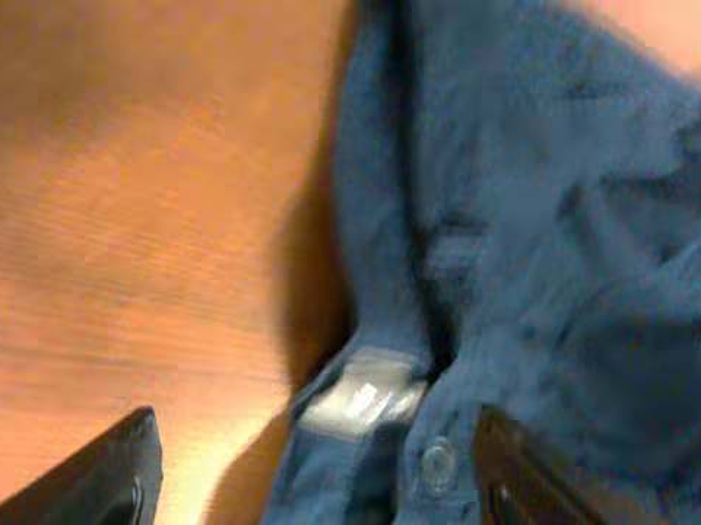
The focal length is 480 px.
<question>What's farther from the viewpoint: pixel (114,483) or pixel (606,72)?</question>
<answer>pixel (606,72)</answer>
<question>Need depth of pixel (685,63) from the camera. Round it.</question>
<answer>34 cm</answer>
<question>Compute the depth of pixel (303,350) in camera coordinates. Round it.</question>
<answer>18 cm</answer>
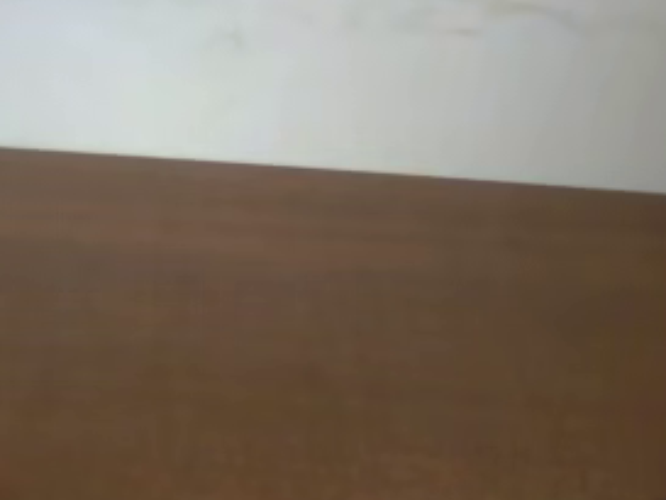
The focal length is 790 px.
<question>What's farther from the viewpoint: pixel (164,330) or pixel (354,479)?</question>
<answer>pixel (164,330)</answer>
<question>Need depth of pixel (296,62) from the camera. Round it.</question>
<answer>59 cm</answer>
<question>Compute the depth of pixel (623,337) in camera coordinates. Round it.</question>
<answer>46 cm</answer>
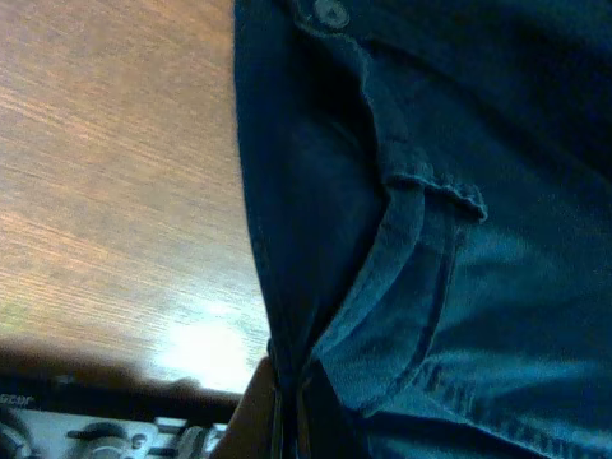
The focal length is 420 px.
<question>What's farther from the viewpoint: pixel (179,31) or pixel (202,194)?</question>
<answer>pixel (202,194)</answer>
<question>Need depth of pixel (51,256) from the camera. Round it.</question>
<answer>22 cm</answer>
<question>Compute the depth of pixel (33,333) in camera coordinates. Round it.</question>
<answer>23 cm</answer>
